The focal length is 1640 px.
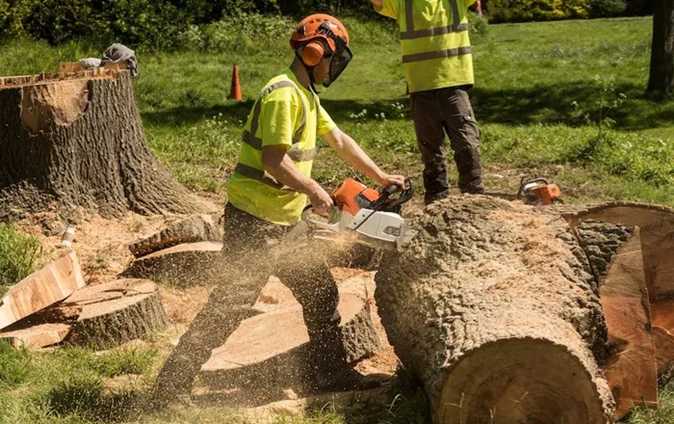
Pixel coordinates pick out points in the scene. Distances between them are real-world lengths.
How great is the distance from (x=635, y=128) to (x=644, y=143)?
4504 mm

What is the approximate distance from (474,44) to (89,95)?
81.6 ft

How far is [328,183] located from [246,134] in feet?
25.0

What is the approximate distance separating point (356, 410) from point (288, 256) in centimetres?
89

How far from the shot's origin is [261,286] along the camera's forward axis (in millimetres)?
8408

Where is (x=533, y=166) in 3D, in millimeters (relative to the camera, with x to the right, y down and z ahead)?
(1947, -452, 16211)

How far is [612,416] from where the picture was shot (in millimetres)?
6856

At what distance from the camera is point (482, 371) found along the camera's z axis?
6863 millimetres

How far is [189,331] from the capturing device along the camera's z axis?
8381 mm

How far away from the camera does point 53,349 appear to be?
966cm

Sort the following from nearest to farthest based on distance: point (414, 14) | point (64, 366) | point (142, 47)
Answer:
point (64, 366) → point (414, 14) → point (142, 47)

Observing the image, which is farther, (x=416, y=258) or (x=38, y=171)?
(x=38, y=171)

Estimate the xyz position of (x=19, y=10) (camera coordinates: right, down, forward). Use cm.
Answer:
(-578, -368, 2987)

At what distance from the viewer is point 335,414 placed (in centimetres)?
784

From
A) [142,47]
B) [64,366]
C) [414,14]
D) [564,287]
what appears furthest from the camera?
[142,47]

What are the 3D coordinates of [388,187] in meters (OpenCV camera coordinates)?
(0.26, -0.12, 8.32)

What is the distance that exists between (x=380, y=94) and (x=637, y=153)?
10.7 metres

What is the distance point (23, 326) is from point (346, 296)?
209 cm

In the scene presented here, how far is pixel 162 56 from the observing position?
3074 cm

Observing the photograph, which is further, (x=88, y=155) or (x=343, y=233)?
(x=88, y=155)

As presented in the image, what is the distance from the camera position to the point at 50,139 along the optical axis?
12654mm

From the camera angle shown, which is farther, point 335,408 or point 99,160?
point 99,160

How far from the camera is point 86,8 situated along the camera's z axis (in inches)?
1257
